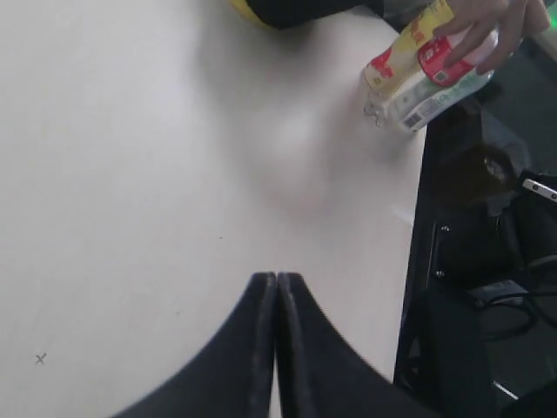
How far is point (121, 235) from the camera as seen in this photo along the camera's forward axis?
37.5 centimetres

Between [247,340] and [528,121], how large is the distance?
8.624ft

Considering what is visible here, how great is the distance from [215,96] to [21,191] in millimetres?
232

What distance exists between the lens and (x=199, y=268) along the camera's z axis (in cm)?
39.9

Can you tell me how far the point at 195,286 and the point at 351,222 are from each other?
22.1cm

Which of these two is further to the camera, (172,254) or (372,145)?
(372,145)

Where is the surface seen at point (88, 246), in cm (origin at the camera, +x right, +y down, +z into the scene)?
(-15.6, 4.7, 35.7)

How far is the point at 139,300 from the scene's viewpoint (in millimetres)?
359

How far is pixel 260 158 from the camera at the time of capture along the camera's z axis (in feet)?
1.633

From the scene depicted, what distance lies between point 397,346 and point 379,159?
0.832 feet

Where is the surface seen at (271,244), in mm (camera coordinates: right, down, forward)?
(-5, 58, 452)

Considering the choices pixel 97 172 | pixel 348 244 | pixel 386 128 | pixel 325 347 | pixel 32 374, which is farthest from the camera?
pixel 386 128

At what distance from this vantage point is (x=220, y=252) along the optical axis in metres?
0.417

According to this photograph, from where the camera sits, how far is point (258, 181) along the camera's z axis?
0.481 metres

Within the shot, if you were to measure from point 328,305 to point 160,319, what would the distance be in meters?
0.181

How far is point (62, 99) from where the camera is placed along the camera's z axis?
15.90 inches

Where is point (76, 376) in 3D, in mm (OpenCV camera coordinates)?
(-146, 135, 314)

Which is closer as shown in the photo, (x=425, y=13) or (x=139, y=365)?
(x=139, y=365)

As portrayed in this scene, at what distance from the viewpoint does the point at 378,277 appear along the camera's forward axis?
0.512m

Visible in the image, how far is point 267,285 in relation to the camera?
10.6 cm

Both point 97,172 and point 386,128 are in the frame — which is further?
point 386,128

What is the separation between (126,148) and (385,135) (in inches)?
15.18

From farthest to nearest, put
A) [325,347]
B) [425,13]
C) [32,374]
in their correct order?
[425,13]
[32,374]
[325,347]
